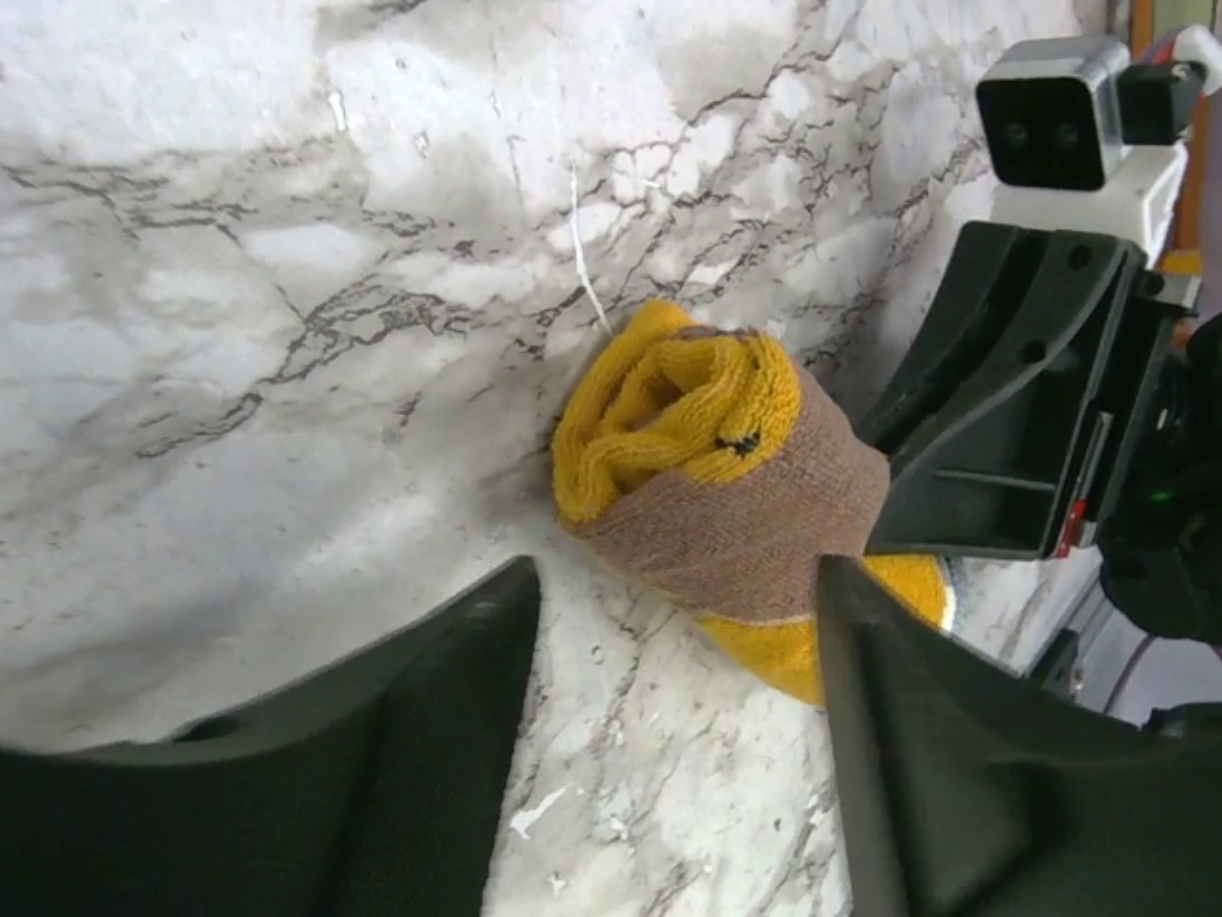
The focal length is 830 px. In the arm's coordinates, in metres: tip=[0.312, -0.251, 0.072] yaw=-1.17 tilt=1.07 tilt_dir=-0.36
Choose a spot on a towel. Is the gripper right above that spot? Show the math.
Towel: pixel (722, 482)
Where the gripper would land: (471, 520)
Offset right in the image ~ 0.027 m
Offset up in the image ~ 0.010 m
Image right, in the arm's axes = (cos(yaw), sin(yaw)) = (cos(-1.17), sin(-1.17)) = (0.390, -0.921)
Image up, in the arm's axes = (-sin(yaw), cos(yaw)) = (0.921, 0.390)
Move = offset right * image right + offset up * image up = 0.027 * (0.390, -0.921) + 0.010 * (0.921, 0.390) = (0.020, -0.021) m
Goal = tip + move = (0.312, -0.251) + (0.020, -0.021) = (0.332, -0.272) m
Distance to move = sqrt(0.020**2 + (-0.021)**2) = 0.029 m
Lined up (within 0.02 m)? 0.029 >= 0.02, so no
